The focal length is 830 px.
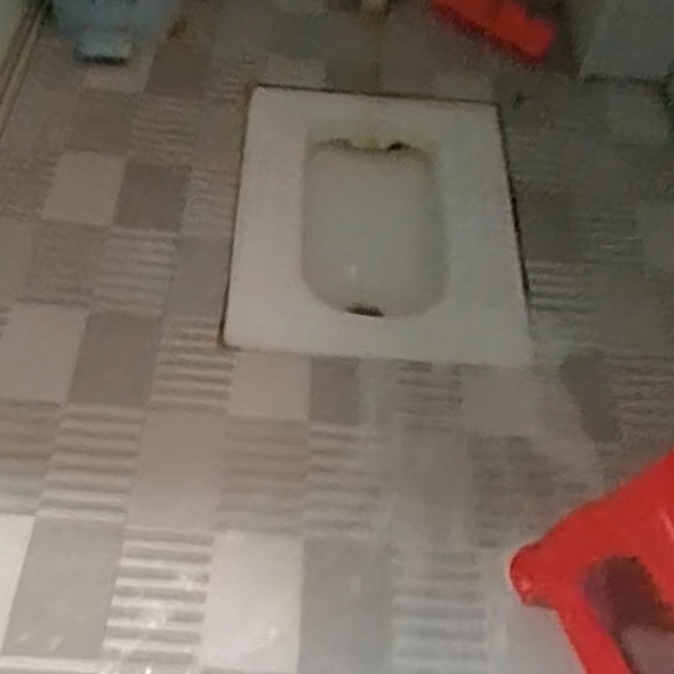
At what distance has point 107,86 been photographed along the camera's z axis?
1.430 metres

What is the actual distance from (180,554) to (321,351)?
14.33 inches

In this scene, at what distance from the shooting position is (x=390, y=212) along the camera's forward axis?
143.7 cm

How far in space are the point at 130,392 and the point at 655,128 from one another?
95.1 centimetres

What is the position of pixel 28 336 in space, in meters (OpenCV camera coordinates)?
(-0.412, -0.001, 1.098)

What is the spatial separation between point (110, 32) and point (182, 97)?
17.1 cm

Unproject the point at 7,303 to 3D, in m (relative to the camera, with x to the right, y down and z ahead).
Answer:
(-0.454, -0.046, 1.133)

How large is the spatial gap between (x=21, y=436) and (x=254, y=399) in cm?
28.3

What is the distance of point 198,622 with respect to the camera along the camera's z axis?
34.54 inches

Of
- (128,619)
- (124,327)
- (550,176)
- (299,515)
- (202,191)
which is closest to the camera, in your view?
(128,619)

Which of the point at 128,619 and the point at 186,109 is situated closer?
the point at 128,619

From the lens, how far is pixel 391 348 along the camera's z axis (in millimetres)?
1178

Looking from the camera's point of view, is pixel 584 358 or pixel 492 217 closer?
pixel 584 358

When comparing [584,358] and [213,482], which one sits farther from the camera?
[584,358]

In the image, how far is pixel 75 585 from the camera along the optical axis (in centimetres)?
88.0

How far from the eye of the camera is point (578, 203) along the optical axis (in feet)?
4.459

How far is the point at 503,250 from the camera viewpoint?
1.347 meters

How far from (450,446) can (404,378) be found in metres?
0.116

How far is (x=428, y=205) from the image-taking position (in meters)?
1.435

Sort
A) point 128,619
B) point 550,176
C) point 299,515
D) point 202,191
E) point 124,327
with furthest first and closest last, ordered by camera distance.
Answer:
point 550,176, point 202,191, point 124,327, point 299,515, point 128,619

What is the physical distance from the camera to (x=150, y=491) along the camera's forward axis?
95.1 cm

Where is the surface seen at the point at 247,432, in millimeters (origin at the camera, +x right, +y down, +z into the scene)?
(-110, 116, 1016)

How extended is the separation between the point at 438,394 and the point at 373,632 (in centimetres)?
32.3
